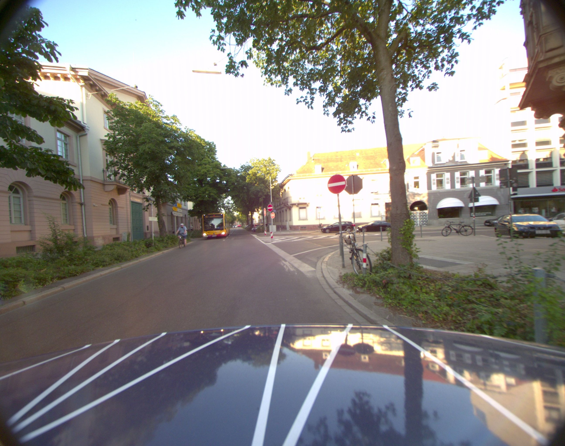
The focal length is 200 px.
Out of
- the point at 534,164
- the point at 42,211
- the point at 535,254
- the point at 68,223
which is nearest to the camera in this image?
the point at 535,254

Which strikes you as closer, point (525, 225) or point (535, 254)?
point (535, 254)

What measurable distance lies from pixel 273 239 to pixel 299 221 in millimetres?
12990

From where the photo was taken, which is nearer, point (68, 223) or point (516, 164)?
point (68, 223)

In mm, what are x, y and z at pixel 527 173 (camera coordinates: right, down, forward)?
(32629, -6874, 26504)

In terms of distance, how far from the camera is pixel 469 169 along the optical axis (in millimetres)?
27394

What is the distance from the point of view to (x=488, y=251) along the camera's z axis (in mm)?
7200

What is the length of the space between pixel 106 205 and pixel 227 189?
55.6 ft

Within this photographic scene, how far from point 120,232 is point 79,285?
1593 cm

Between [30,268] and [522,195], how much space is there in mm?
43929

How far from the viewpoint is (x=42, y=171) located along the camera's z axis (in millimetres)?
5483

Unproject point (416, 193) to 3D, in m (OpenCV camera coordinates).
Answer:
(19.05, -4.53, 28.58)

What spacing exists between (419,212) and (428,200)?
2061 millimetres

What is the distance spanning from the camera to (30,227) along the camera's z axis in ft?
38.1

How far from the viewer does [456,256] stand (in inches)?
265

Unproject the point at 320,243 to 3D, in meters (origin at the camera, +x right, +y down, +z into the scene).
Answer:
(2.71, 1.32, 14.46)

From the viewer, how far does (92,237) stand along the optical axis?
50.6 ft

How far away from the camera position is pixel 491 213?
27286 mm

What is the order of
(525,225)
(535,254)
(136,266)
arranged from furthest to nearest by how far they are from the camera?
(525,225) → (136,266) → (535,254)

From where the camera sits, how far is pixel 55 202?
13016 mm

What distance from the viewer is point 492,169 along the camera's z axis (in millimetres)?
26969

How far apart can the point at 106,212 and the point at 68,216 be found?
8.82 ft
